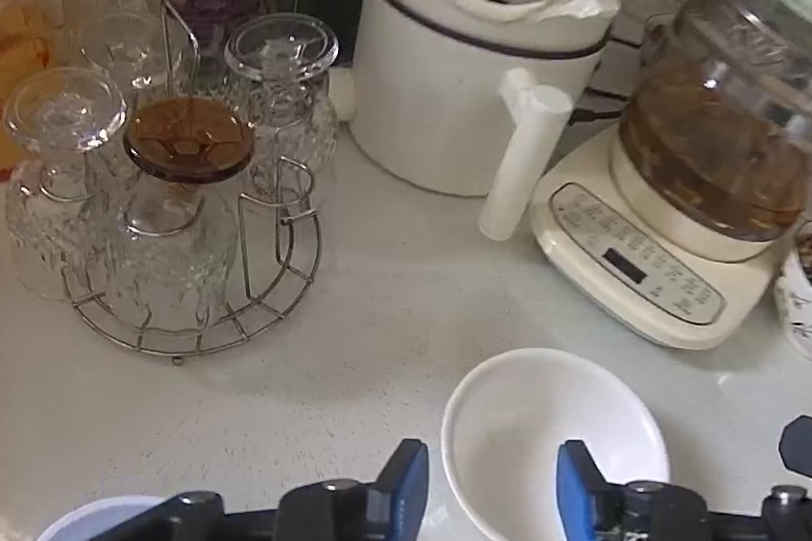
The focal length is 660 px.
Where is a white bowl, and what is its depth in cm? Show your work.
Pixel: (531, 400)
Edge pixels: (470, 518), (618, 379)
Apparent size = √((618 − 470)² + (518 − 379)²) = 203 px
Actual size ≈ 10.9 cm
Distance = focal length × actual size / apparent size = 660 × 10.9 / 203 = 35.4 cm
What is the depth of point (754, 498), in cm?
38.8
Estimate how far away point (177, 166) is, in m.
0.239
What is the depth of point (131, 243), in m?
0.269
